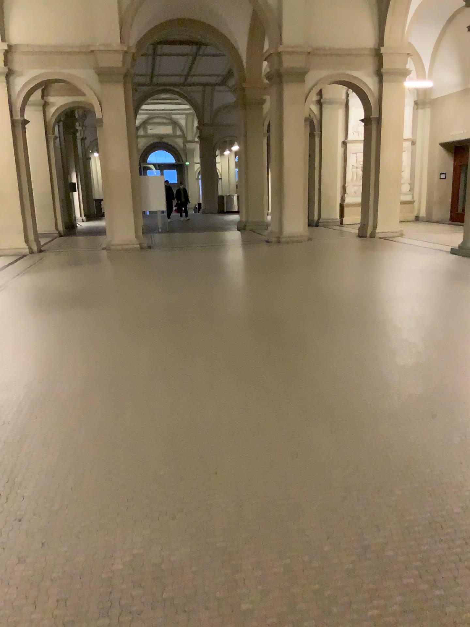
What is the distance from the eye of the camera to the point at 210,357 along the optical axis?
469 centimetres

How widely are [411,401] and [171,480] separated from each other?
1807 mm

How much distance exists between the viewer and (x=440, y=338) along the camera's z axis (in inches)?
196

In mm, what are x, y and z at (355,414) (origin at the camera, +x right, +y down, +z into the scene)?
(798, 708, 3430)

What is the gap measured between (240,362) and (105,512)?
2243 millimetres

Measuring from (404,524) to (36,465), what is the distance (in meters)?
1.94

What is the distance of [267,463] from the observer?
2.85m

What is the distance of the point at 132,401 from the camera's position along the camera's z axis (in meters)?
3.72

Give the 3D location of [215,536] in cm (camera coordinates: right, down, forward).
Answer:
(-8, 100, 226)

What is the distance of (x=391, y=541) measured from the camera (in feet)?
7.23

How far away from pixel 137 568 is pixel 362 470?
1.27 meters

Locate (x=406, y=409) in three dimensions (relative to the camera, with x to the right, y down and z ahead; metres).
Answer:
(1.15, 0.69, 3.48)

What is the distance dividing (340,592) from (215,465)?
1056 mm

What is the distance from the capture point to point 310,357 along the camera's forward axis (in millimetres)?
4586

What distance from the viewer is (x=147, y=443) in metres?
3.09

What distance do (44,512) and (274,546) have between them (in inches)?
43.6

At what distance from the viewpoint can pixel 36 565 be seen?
6.97 ft

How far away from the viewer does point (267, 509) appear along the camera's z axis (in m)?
2.43
